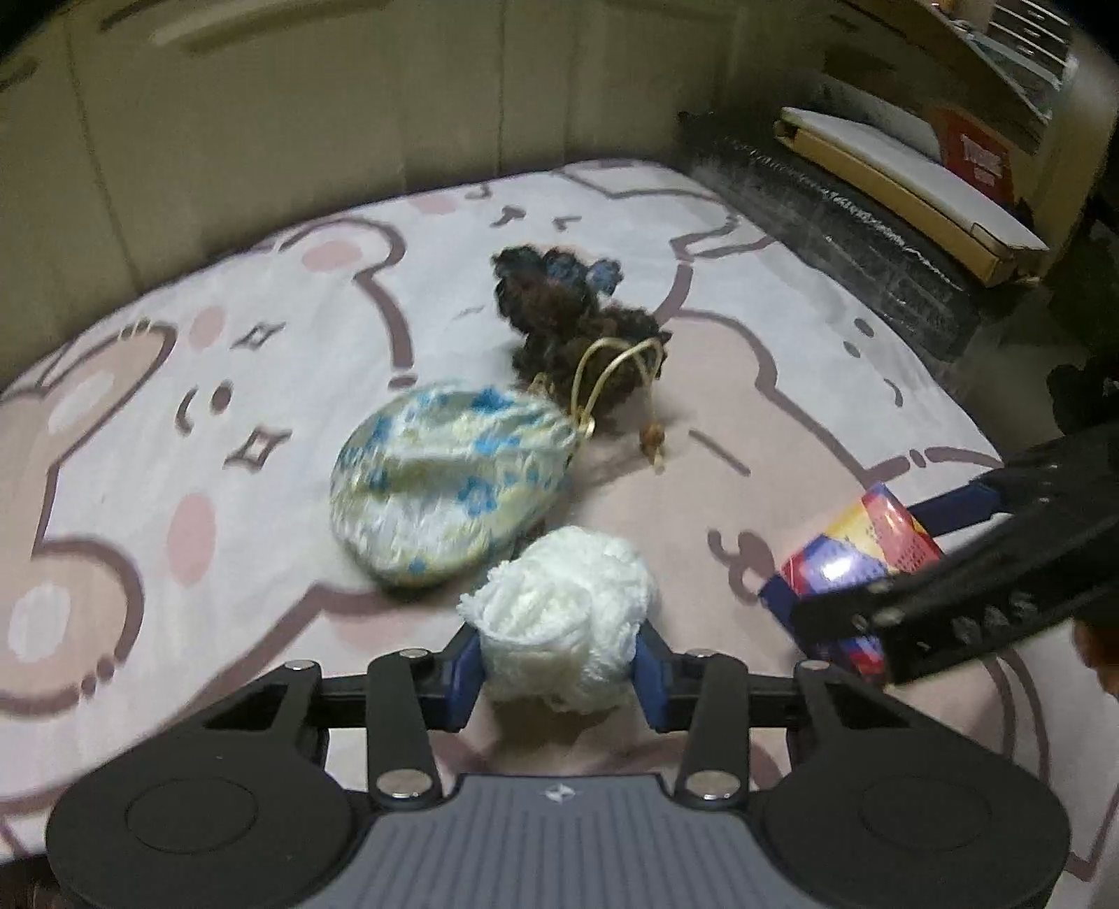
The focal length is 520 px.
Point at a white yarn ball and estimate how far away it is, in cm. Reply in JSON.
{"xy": [566, 628], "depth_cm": 13.1}
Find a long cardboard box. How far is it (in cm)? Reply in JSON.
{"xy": [909, 176], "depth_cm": 27.8}
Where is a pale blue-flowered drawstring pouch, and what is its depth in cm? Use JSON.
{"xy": [447, 489], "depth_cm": 18.5}
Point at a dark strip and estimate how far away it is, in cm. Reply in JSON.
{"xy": [838, 210], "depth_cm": 33.0}
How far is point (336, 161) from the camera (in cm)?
33.5
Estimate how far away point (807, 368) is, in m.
0.29
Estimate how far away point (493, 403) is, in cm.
20.5
